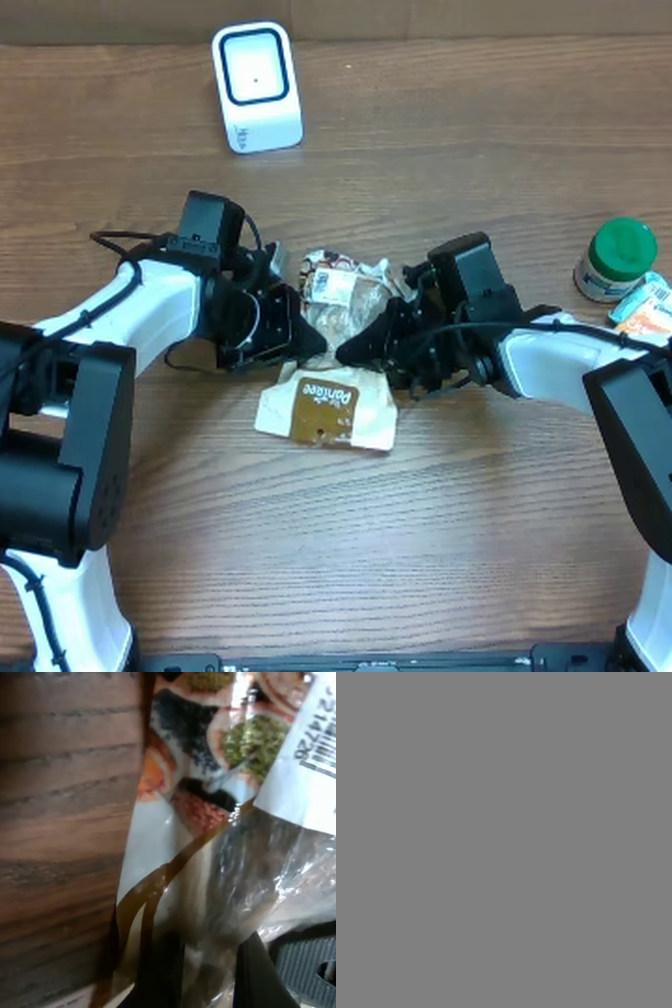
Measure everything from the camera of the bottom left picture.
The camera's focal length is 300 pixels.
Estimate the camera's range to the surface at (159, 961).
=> 7.4 centimeters
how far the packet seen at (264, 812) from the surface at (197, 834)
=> 2.0 centimeters
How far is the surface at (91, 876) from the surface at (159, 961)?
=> 2.6 centimeters
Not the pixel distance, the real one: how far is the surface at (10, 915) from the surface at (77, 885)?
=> 1.4 centimeters
